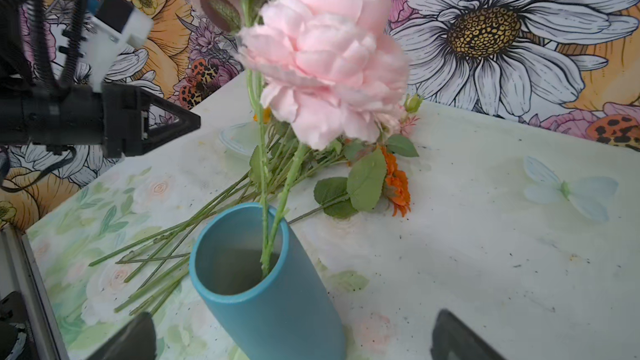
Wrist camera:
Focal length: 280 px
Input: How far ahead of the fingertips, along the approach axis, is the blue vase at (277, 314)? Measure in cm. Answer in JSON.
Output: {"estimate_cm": 5.9}
